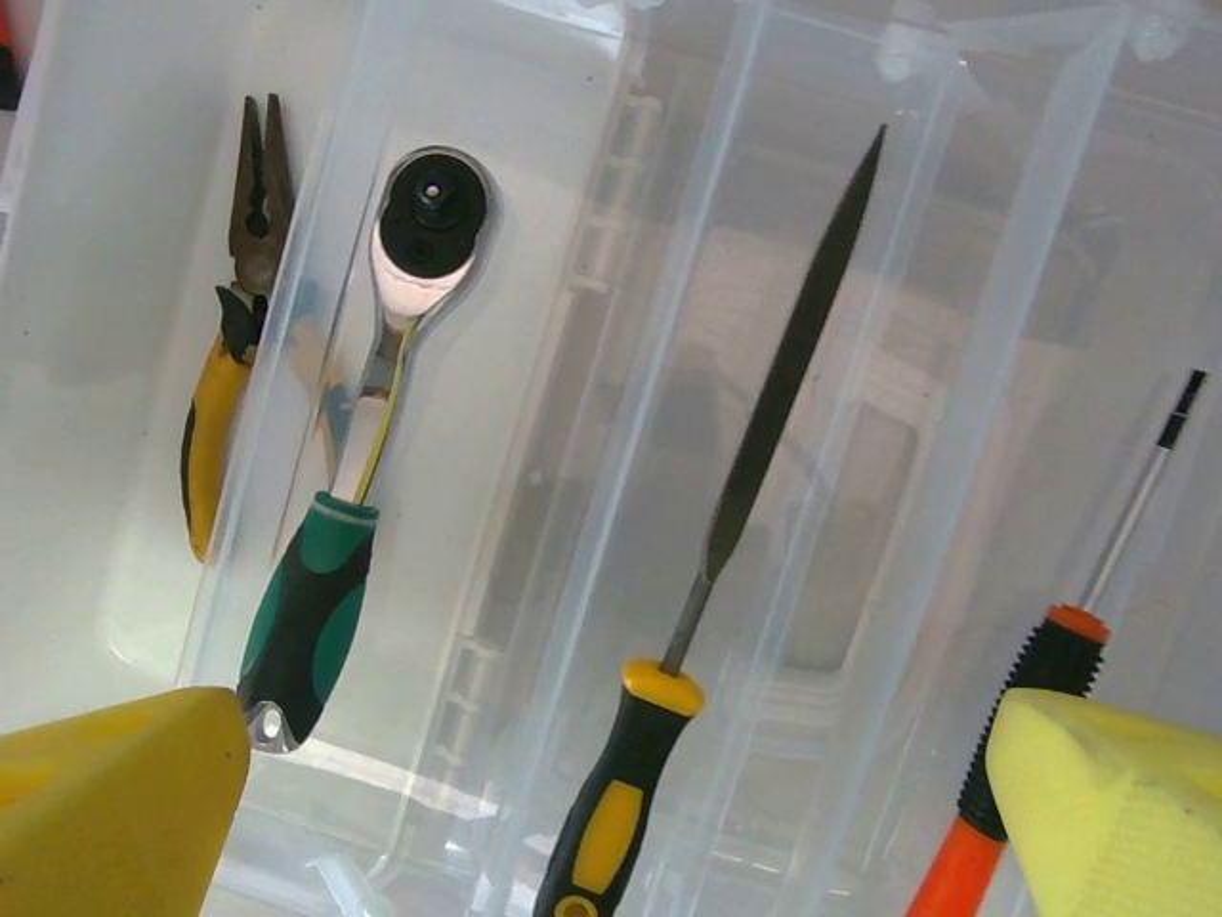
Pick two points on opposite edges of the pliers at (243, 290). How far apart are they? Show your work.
True span ≈ 16.1 cm
Opposite edges: (195, 555), (278, 102)
Span in the image = sqrt((278 - 195)^2 + (555 - 102)^2) = 461 px
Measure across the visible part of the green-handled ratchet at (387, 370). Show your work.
True span ≈ 15.3 cm
Opposite edges: (269, 751), (456, 151)
Span in the image = sqrt((456 - 269)^2 + (751 - 151)^2) = 628 px
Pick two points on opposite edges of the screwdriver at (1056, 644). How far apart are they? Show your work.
True span ≈ 1.3 cm
Opposite edges: (1033, 633), (1098, 665)
Span in the image = sqrt((1098 - 1033)^2 + (665 - 633)^2) = 72 px
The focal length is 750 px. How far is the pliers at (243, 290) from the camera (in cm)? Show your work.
Distance from the camera = focal length * true span / span in the image = 750 * 16.1 / 461 = 26.2 cm
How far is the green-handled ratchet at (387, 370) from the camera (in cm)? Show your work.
Distance from the camera = focal length * true span / span in the image = 750 * 15.3 / 628 = 18.3 cm
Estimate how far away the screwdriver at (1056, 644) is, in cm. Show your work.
Distance from the camera = focal length * true span / span in the image = 750 * 1.3 / 72 = 13.5 cm
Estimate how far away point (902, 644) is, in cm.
25.8
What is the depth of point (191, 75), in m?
0.248
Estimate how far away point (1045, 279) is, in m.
0.245
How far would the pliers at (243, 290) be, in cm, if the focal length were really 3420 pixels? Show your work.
Distance from the camera = focal length * true span / span in the image = 3420 * 16.1 / 461 = 119.4 cm
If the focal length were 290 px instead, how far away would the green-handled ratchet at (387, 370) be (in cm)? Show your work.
Distance from the camera = focal length * true span / span in the image = 290 * 15.3 / 628 = 7.1 cm
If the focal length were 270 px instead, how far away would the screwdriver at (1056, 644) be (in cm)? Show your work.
Distance from the camera = focal length * true span / span in the image = 270 * 1.3 / 72 = 4.9 cm
